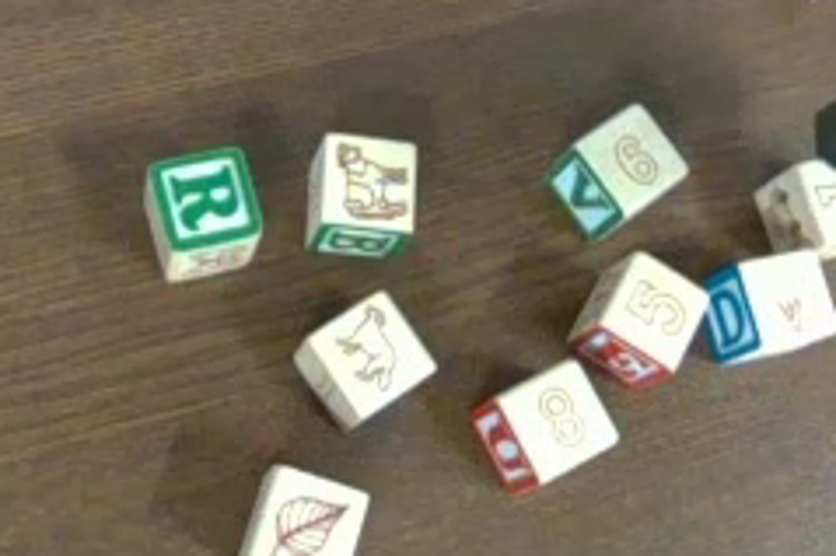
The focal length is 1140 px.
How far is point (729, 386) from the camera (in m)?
0.404
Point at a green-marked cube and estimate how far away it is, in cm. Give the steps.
Pixel: (201, 208)
Endpoints: (153, 226), (258, 200)
Size in pixels = √((258 - 153)² + (226 - 200)²) = 108 px
Real size ≈ 3.3 cm
Depth = focal length × real size / size in pixels = 1140 × 3.3 / 108 = 34.8 cm
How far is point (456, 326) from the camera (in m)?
0.389
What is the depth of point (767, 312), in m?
0.378
